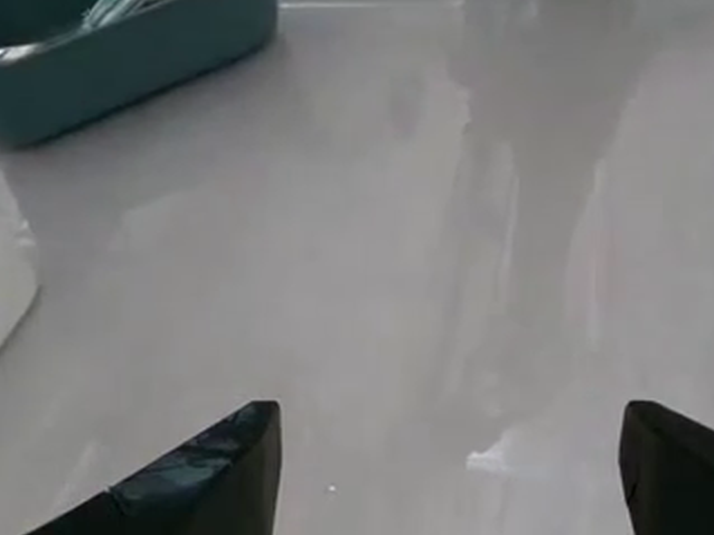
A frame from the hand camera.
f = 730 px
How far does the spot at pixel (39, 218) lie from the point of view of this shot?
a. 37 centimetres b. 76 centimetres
a
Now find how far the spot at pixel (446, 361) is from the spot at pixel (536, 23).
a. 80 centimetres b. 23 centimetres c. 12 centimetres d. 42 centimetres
b
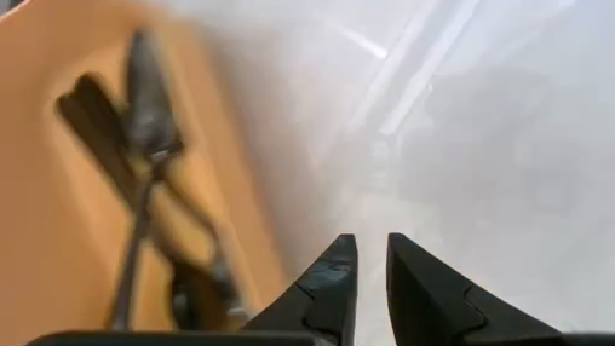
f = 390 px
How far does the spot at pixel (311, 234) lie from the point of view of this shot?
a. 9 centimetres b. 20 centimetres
b
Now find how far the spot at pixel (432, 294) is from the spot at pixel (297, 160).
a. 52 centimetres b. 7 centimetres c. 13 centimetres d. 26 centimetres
c
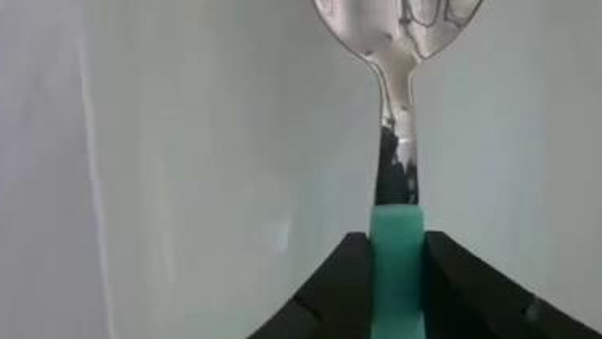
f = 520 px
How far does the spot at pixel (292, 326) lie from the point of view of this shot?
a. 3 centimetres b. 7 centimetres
b
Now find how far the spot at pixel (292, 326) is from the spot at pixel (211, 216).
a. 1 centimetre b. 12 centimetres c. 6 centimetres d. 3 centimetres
b
